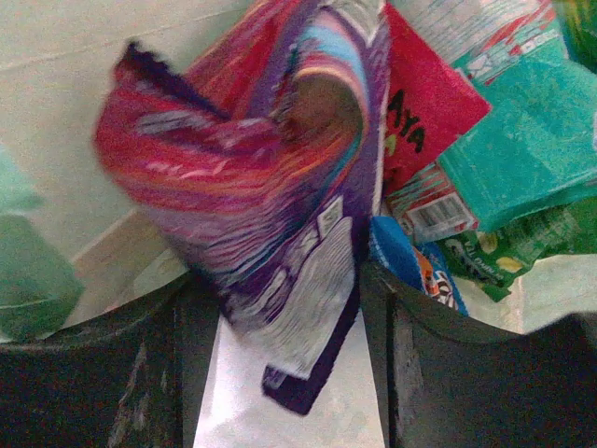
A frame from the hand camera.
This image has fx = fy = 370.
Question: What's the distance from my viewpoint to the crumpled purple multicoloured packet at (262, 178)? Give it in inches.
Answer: 4.1

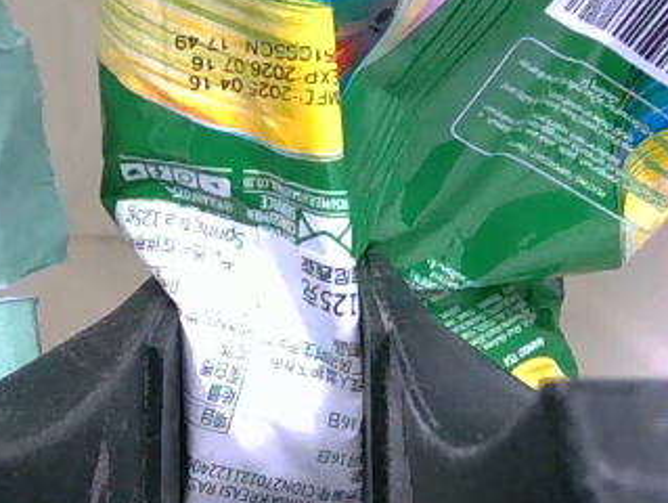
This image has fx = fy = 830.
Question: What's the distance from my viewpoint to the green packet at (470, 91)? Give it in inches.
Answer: 5.3

